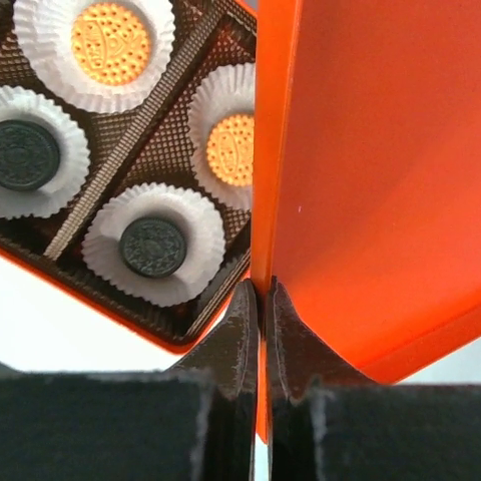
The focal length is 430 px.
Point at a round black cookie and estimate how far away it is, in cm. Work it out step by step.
Position in the image: (20, 149)
Endpoints: (20, 120), (20, 190)
Apparent size = 190 - 120 = 70 px
Real size: about 4.4 cm
Distance from the camera = focal length * real size / apparent size = 430 * 4.4 / 70 = 27.0 cm
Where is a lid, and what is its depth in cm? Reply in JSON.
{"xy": [471, 134], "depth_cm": 17.0}
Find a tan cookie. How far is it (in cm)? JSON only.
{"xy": [111, 44], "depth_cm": 26.9}
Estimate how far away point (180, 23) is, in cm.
27.2
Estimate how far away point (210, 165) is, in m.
0.295
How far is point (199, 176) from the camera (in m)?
0.287
